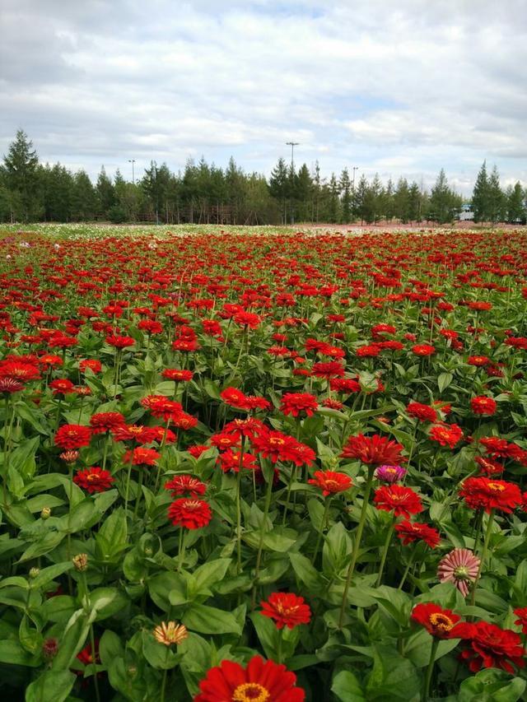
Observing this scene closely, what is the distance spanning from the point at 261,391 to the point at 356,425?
111cm

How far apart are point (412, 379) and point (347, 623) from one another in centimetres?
265

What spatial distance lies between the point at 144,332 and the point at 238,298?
82.8 inches

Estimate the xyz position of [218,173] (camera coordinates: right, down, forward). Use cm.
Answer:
(-527, -2087, 5812)

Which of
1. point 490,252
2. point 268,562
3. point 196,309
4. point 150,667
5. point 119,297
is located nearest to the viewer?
point 150,667

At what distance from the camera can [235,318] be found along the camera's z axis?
359 cm

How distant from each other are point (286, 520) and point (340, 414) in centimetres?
59

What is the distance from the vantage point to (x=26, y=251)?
41.5 ft

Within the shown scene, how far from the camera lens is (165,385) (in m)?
3.39

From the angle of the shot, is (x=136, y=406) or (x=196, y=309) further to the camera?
(x=196, y=309)

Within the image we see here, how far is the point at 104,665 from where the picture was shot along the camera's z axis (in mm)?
1525

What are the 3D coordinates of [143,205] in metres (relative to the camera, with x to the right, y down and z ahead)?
(-14.66, -17.83, 60.59)

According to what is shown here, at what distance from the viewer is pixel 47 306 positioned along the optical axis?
252 inches

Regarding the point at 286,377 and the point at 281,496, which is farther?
the point at 286,377

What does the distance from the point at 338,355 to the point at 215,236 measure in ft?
45.1

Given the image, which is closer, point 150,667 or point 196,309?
point 150,667

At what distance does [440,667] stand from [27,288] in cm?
511

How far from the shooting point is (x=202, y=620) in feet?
5.16

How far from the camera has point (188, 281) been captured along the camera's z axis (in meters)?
6.77

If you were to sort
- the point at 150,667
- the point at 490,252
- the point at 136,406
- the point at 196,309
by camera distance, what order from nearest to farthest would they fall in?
the point at 150,667
the point at 136,406
the point at 196,309
the point at 490,252

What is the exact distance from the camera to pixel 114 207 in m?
54.5

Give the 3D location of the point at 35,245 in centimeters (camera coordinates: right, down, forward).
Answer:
(-633, -293, 1377)

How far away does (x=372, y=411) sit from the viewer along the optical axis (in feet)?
8.11
